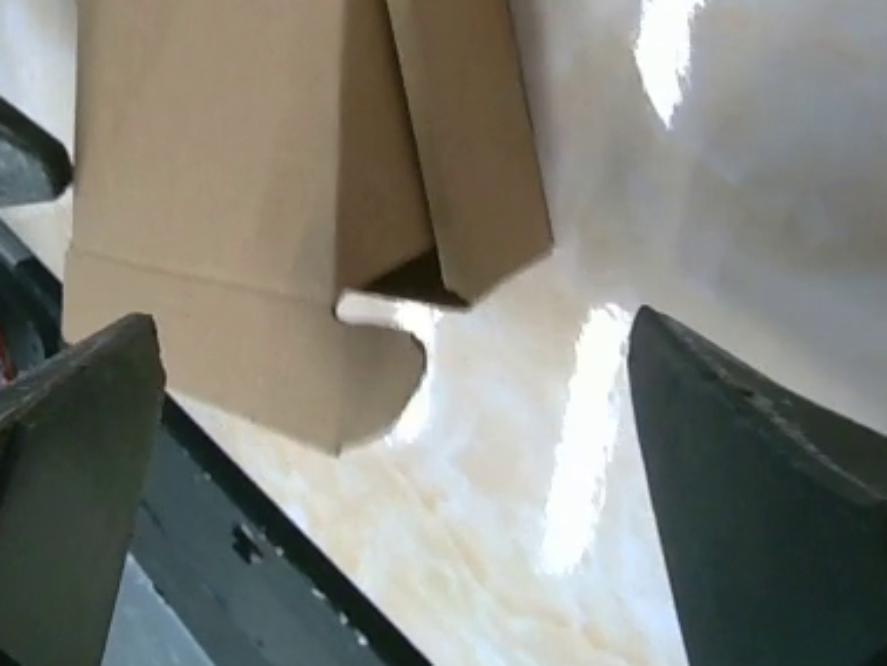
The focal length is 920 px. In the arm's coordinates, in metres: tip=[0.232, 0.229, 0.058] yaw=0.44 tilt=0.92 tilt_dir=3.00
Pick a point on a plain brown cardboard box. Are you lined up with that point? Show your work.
Plain brown cardboard box: pixel (303, 116)
Spot straight below the gripper: (504, 281)
Gap right in the picture: about -0.034 m
Gap up in the picture: about 0.026 m
Picture right, in the arm's axes = (cos(yaw), sin(yaw)) = (cos(0.44), sin(0.44)) = (0.905, 0.426)
Picture up, in the arm's axes = (-sin(yaw), cos(yaw)) = (-0.426, 0.905)
Move = gap right * picture right + gap up * picture up = -0.034 * (0.905, 0.426) + 0.026 * (-0.426, 0.905) = (-0.042, 0.009) m
New position = tip + move = (0.232, 0.229) + (-0.042, 0.009) = (0.190, 0.238) m
Distance to move = sqrt((-0.042)^2 + 0.009^2) = 0.043 m
Lined up (within 0.02 m)? 0.043 >= 0.02, so no
